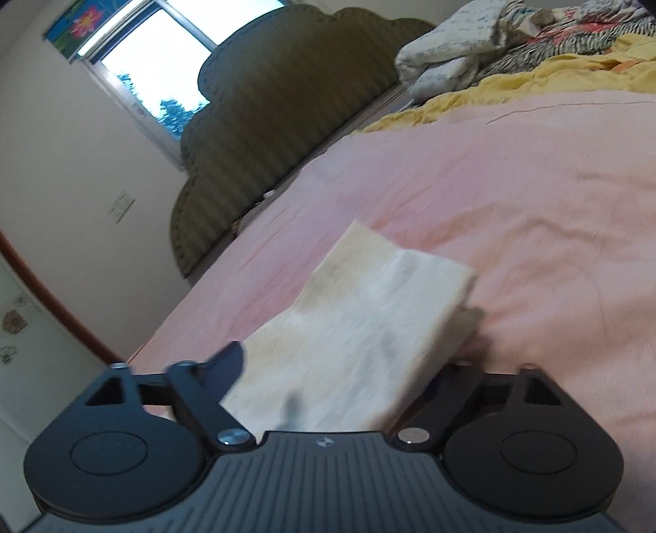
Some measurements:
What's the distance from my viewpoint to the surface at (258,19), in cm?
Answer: Roughly 113.0 cm.
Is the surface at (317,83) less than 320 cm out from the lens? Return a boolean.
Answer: True
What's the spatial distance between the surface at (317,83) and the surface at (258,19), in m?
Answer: Roughly 0.494 m.
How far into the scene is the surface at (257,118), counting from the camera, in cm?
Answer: Roughly 129.3 cm.
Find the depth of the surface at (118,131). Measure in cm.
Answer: Roughly 117.5 cm.
